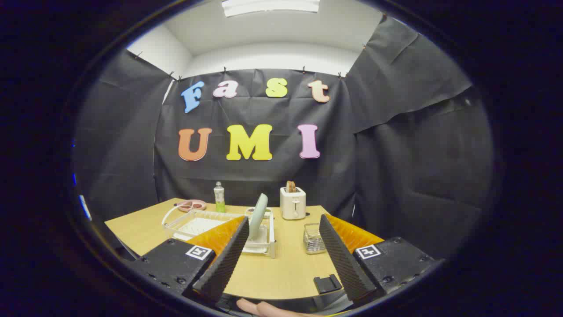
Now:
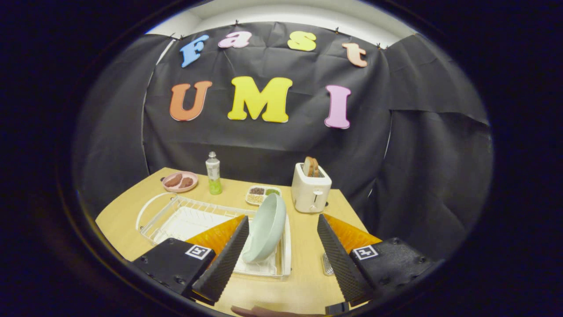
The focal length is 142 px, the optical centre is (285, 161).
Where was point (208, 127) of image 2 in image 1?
[212, 165]
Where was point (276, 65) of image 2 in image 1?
[258, 113]
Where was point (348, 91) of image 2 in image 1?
[315, 127]
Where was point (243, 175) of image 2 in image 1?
[242, 203]
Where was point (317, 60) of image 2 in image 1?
[289, 105]
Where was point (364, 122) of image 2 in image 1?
[333, 149]
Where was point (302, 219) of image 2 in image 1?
[288, 224]
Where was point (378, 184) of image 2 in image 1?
[357, 198]
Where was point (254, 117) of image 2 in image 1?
[246, 157]
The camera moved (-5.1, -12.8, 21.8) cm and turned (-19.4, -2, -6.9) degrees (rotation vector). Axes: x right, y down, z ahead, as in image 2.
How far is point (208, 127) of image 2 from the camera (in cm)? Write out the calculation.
In image 1: (212, 165)
Lens distortion: too large to triangulate
Estimated depth ≈ 74.2 cm
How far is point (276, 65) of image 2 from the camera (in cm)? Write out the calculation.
In image 1: (258, 113)
Lens distortion: too large to triangulate
Estimated depth ≈ 66.8 cm
